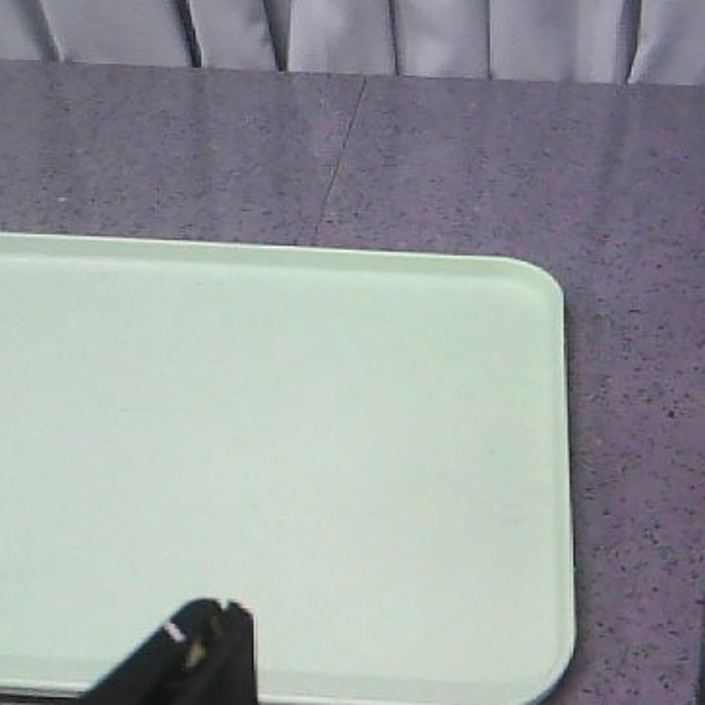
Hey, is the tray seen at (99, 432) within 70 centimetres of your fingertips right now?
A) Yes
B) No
A) Yes
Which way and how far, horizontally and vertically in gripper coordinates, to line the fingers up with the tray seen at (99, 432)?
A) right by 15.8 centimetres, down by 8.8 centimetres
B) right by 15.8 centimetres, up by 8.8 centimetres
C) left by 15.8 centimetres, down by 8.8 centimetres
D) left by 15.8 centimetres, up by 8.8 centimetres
C) left by 15.8 centimetres, down by 8.8 centimetres
